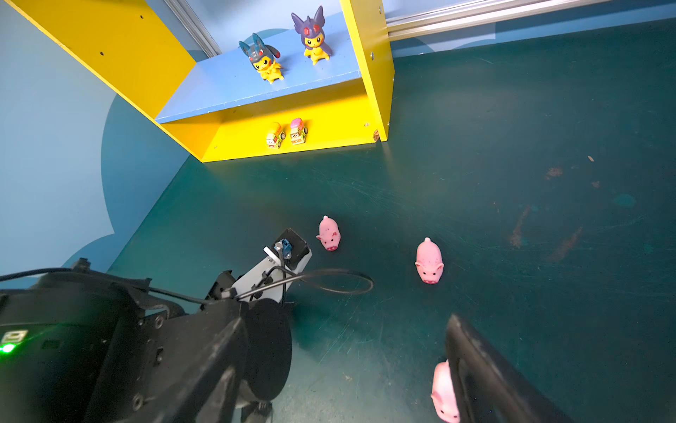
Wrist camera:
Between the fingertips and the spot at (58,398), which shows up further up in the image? the fingertips
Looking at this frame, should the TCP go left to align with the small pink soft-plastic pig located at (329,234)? yes
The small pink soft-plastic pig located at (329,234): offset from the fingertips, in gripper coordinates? left by 0.016 meters, down by 0.123 meters, forward by 0.245 meters
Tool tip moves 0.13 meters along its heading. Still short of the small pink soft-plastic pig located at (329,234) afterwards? yes
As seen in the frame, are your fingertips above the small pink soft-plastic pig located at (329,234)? no
